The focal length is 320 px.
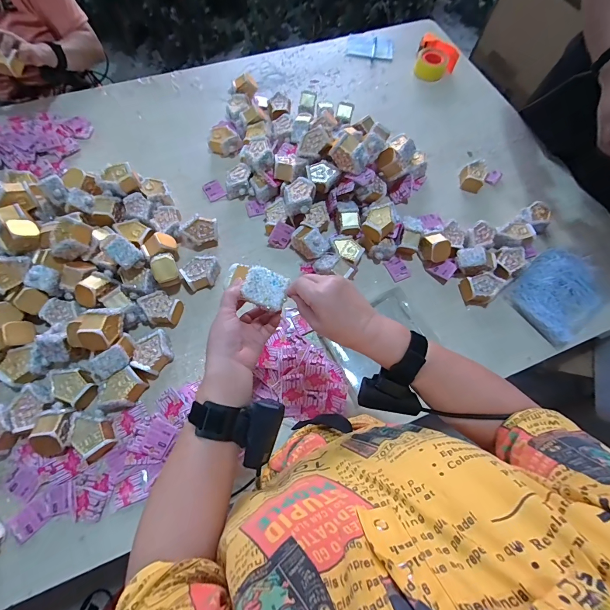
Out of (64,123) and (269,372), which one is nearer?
(269,372)

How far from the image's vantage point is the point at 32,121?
843 millimetres

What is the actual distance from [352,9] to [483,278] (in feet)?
7.301

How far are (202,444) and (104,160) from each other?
2.810 feet

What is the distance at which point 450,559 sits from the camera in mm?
195

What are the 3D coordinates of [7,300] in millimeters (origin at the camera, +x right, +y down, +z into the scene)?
(-593, -10, 621)

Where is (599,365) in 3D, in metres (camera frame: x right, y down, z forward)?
(0.879, 0.180, 0.963)

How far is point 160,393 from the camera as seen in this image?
616 mm

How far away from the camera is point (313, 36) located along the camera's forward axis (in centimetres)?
214.1

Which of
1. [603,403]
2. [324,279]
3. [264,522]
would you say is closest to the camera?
[264,522]

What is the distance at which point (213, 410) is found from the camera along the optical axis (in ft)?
1.104

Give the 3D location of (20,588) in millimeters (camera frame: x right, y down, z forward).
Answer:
(-461, 458, 511)

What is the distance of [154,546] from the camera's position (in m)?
0.294

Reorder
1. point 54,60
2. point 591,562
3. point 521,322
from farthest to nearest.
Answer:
point 54,60 → point 521,322 → point 591,562

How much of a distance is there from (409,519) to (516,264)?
0.711 metres

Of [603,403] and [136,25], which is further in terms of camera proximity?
[136,25]

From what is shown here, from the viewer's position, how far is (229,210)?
0.811 m

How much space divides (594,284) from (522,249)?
207mm

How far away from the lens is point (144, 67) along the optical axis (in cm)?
196.3

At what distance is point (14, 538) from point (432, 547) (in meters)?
0.701

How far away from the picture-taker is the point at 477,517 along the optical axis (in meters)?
0.215

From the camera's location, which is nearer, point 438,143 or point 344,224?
point 344,224

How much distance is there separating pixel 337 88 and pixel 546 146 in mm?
650
